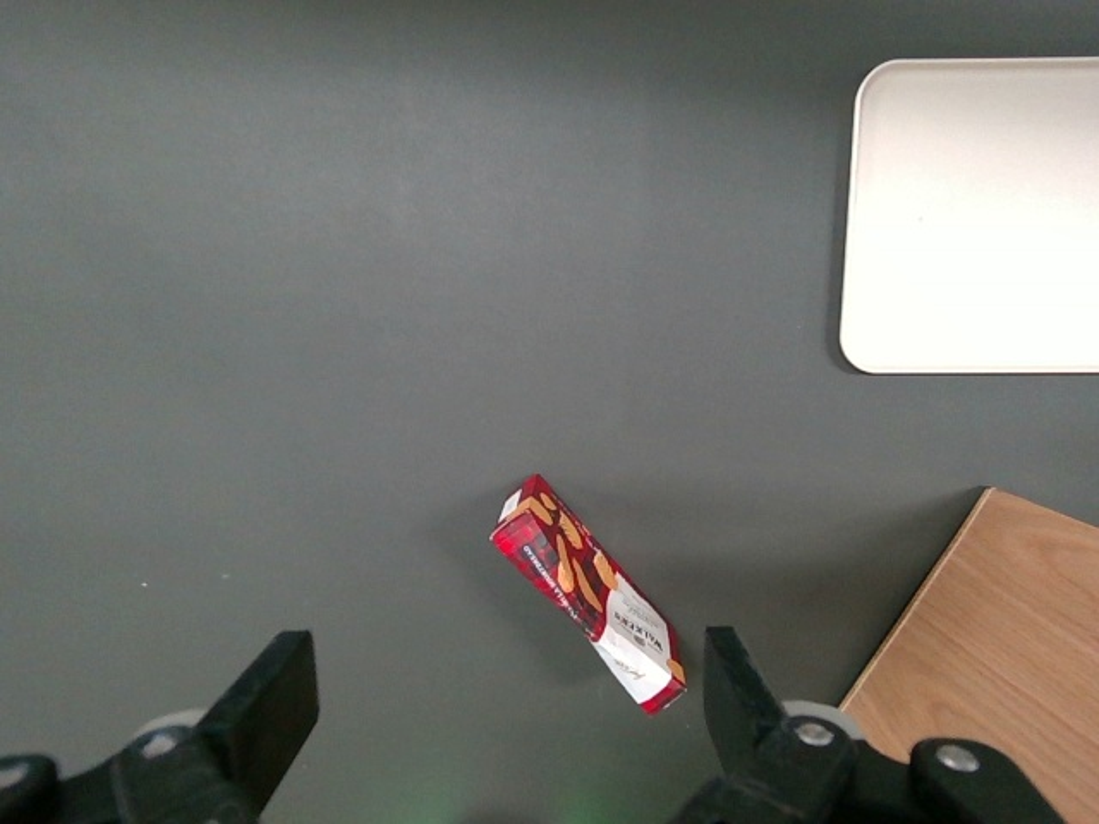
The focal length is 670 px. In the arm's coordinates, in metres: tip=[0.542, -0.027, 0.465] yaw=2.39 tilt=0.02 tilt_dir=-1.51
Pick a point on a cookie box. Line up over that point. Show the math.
Cookie box: at (588, 594)
Spot straight below the gripper: (547, 402)
Error right in the image ~ 0.034 m
Error up in the image ~ -0.154 m
Image right, in the arm's axes = (cos(yaw), sin(yaw)) = (cos(2.39), sin(2.39)) = (-0.731, 0.683)
Image up, in the arm's axes = (-sin(yaw), cos(yaw)) = (-0.683, -0.731)
Move = error right * image right + error up * image up = 0.034 * (-0.731, 0.683) + (-0.154) * (-0.683, -0.731) = (0.080, 0.136) m
Target = tip + move = (0.542, -0.027) + (0.080, 0.136) = (0.622, 0.109) m
Length of the move = sqrt(0.080**2 + 0.136**2) = 0.158 m
Lined up to begin with (within 0.02 m)? 0.158 >= 0.02, so no
